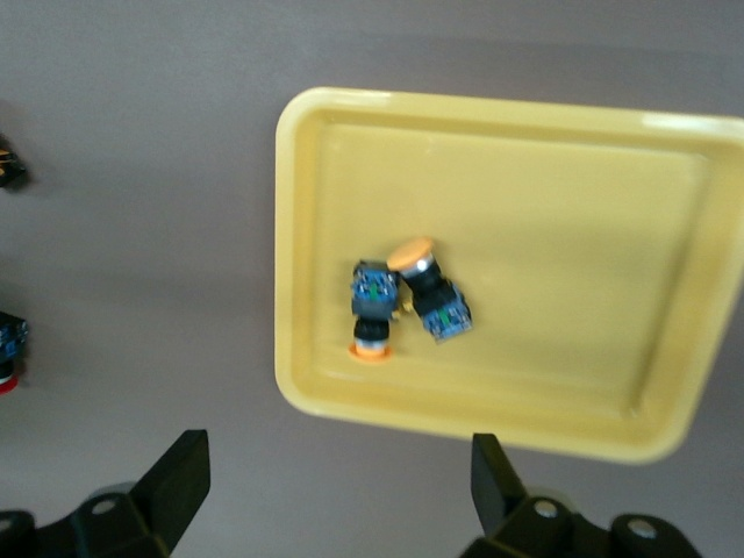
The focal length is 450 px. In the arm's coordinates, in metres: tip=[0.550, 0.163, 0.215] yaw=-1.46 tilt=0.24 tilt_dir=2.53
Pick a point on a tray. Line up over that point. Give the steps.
Tray: pixel (650, 349)
Where the gripper would land: (396, 287)
Error right in the image ≈ 0.203 m
Error up in the image ≈ -0.057 m
Image right, in the arm's axes = (cos(yaw), sin(yaw)) = (cos(-1.46), sin(-1.46)) = (0.111, -0.994)
Image up, in the arm's axes = (-sin(yaw), cos(yaw)) = (0.994, 0.111)
Move = error right × image right + error up × image up = 0.203 × (0.111, -0.994) + (-0.057) × (0.994, 0.111) = (-0.034, -0.208) m
Target = tip + move = (0.550, 0.163) + (-0.034, -0.208) = (0.516, -0.045) m
Distance to move = √((-0.034)² + (-0.208)²) = 0.211 m
Already lined up (within 0.02 m)? 0.211 ≥ 0.02, so no
